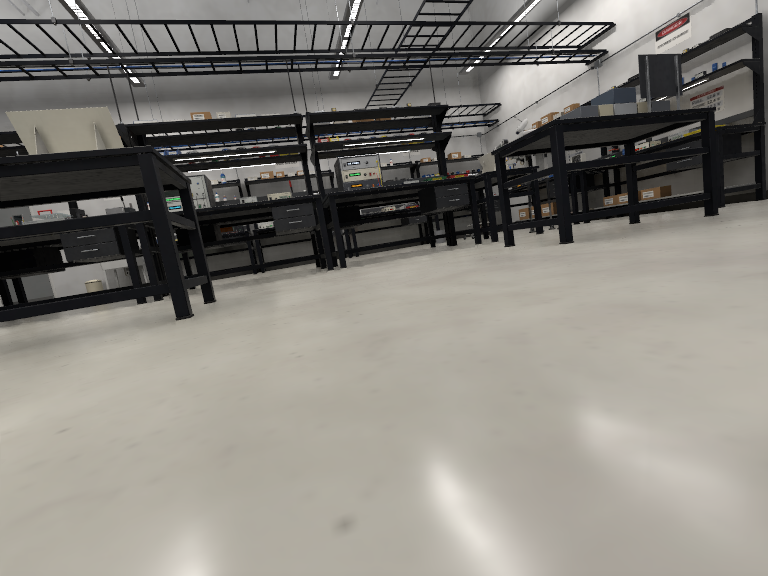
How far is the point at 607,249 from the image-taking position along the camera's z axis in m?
1.809

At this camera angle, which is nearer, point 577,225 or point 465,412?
point 465,412

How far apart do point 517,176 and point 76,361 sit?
4.838 metres

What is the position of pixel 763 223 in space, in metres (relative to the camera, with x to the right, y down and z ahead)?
(1.961, -0.333, 1.834)

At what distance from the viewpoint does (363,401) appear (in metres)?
0.509

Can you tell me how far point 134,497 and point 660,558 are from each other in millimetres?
460

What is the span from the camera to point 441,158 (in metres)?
4.949

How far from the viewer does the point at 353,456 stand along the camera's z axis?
1.245ft

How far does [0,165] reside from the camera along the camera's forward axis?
1543 millimetres

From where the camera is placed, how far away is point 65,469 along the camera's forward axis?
17.82 inches

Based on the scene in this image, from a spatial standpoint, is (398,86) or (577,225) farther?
(398,86)

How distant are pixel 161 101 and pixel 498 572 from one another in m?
8.795

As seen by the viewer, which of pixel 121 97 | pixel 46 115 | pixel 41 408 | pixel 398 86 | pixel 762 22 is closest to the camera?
pixel 41 408

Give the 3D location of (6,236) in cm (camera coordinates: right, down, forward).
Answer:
(-166.5, -22.7, 156.6)

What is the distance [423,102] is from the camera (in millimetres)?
8287

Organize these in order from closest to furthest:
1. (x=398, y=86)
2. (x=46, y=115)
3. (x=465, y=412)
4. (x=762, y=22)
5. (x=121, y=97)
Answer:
(x=465, y=412)
(x=46, y=115)
(x=762, y=22)
(x=121, y=97)
(x=398, y=86)

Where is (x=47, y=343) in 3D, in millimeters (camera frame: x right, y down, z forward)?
(-1609, 265, 1698)

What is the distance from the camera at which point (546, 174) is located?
101.02 inches

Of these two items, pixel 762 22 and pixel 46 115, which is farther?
pixel 762 22

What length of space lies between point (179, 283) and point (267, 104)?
6.921m

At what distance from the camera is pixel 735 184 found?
425.7 centimetres

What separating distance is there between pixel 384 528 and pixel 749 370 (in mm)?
468

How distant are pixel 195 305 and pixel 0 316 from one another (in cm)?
93.6
